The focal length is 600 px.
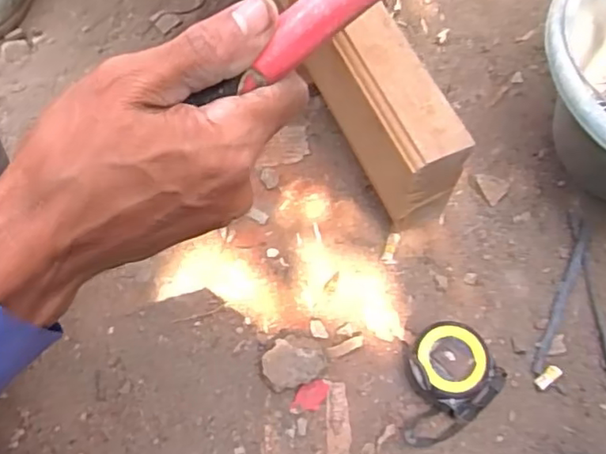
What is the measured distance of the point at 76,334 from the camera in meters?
0.574

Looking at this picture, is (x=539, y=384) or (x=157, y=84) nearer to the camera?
(x=157, y=84)

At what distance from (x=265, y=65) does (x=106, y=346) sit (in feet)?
1.322

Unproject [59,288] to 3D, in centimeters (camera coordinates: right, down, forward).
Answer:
(-10.3, 2.6, 25.5)

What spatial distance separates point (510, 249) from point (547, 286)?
4.8cm

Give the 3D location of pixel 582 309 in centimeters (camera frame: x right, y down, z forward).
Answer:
(26.0, 7.7, 56.1)

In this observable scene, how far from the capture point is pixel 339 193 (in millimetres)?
628

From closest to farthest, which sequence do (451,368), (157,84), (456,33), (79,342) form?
1. (157,84)
2. (451,368)
3. (79,342)
4. (456,33)

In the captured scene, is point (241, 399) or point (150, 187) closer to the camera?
point (150, 187)

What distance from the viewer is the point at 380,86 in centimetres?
49.7

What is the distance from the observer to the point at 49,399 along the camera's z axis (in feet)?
1.793

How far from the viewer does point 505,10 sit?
69.4 cm

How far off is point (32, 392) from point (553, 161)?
554mm

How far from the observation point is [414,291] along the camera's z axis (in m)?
0.579

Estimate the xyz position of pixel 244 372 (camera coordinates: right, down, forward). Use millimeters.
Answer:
(-54, 135, 556)

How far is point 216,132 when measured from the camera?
0.806 ft

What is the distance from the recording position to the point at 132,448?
1.749 ft

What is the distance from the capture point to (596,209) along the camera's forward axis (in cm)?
60.3

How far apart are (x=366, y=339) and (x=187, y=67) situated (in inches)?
14.91

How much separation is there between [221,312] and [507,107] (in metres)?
0.373

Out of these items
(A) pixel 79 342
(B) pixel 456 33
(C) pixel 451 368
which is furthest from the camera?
(B) pixel 456 33

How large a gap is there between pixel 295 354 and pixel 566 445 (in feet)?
0.800
